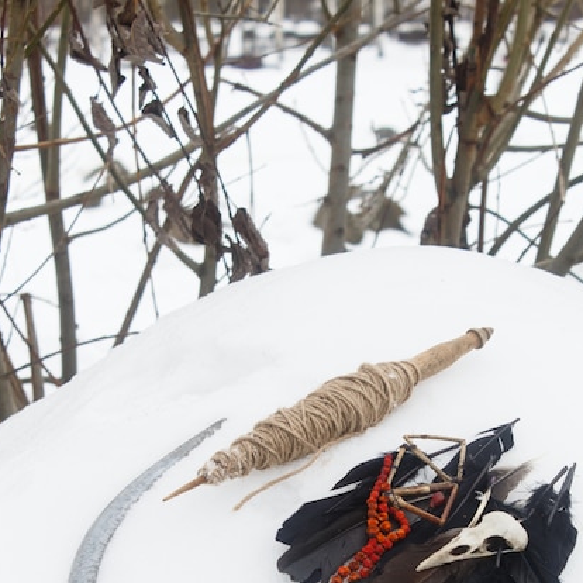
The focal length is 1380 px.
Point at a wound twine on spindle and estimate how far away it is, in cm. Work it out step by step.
Pixel: (331, 413)
Edge pixels: (165, 497), (492, 328)
Size in pixels = √((492 - 165)² + (497 - 328)²) = 368 px
True size ≈ 30.3 cm
Distance from the camera = focal length · true size / size in pixels = 1380 · 30.3 / 368 = 113.6 cm
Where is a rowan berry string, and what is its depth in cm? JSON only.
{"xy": [376, 530], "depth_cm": 106.1}
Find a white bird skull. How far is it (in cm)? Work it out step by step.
Pixel: (480, 541)
Edge pixels: (417, 566), (521, 525)
Size in pixels = √((521 - 417)² + (566 - 525)²) = 112 px
True size ≈ 8.3 cm
Distance from the camera = focal length · true size / size in pixels = 1380 · 8.3 / 112 = 102.3 cm
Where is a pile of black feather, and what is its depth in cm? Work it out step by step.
Pixel: (456, 561)
Edge pixels: (279, 535), (561, 572)
Size in pixels = √((561 - 279)² + (572 - 535)²) = 284 px
True size ≈ 21.1 cm
Distance from the camera = focal length · true size / size in pixels = 1380 · 21.1 / 284 = 102.5 cm
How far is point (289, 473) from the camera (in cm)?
112.0
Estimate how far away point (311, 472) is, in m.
1.137
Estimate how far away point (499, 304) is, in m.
1.308
